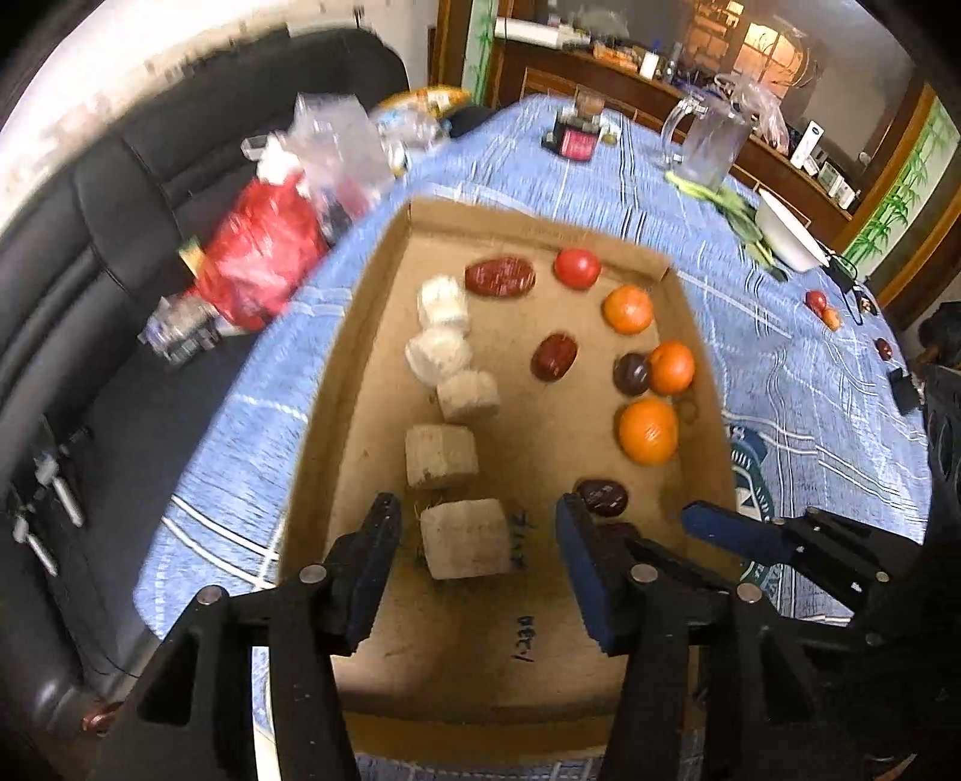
[request] If y grows downward from the top of the photo, does the tan block @ column 465, row 538 have a bigger y than the red fruit @ column 575, row 267?
[reply] yes
[request] Would the tan block @ column 465, row 538 need a longer hook than the red fruit @ column 575, row 267 to pull it in to the camera?
[reply] no
[request] Suppose someone insists the tan block @ column 465, row 538 is not farther from the camera than the red fruit @ column 575, row 267. Are they right or wrong?
[reply] right
